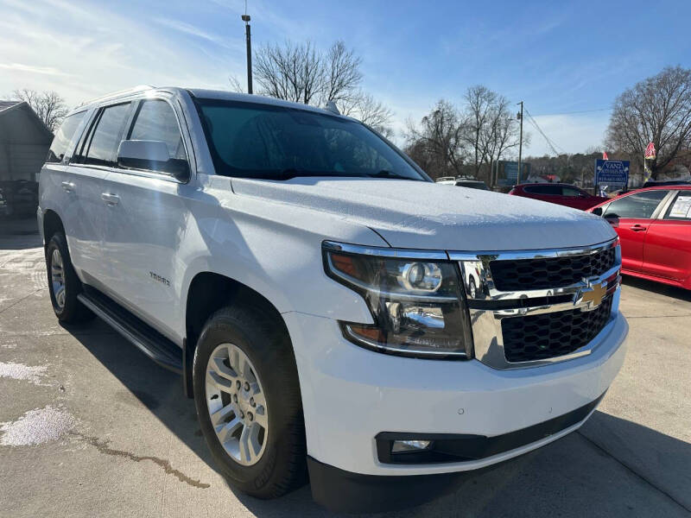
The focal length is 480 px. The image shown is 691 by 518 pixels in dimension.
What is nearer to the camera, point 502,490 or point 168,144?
point 502,490

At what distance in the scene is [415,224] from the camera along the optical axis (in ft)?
5.58

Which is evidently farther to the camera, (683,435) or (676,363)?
(676,363)

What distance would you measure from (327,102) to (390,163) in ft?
3.09

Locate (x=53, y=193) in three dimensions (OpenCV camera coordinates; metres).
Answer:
(-2.64, -0.59, 4.34)

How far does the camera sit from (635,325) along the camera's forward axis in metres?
5.17

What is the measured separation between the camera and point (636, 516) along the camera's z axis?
7.20 ft

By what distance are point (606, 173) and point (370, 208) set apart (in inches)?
821

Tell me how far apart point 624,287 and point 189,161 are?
693cm

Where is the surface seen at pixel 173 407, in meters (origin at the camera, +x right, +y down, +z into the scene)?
(-1.11, 0.96, 3.10)

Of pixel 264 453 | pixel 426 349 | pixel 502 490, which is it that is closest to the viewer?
pixel 426 349

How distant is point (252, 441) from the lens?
6.83ft

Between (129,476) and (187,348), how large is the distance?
671 millimetres

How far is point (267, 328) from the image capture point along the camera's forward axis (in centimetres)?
191

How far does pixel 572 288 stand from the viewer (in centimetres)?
186

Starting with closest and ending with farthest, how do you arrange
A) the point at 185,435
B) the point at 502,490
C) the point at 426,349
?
the point at 426,349
the point at 502,490
the point at 185,435

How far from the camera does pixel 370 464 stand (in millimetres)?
1637

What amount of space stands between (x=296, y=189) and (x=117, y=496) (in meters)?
1.65

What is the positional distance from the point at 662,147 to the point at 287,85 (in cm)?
3752

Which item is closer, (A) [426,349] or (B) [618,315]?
(A) [426,349]

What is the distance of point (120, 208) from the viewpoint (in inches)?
120

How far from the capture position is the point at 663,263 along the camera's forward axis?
21.3 feet

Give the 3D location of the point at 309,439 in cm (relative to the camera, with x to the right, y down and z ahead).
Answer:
(-13, 65, 174)
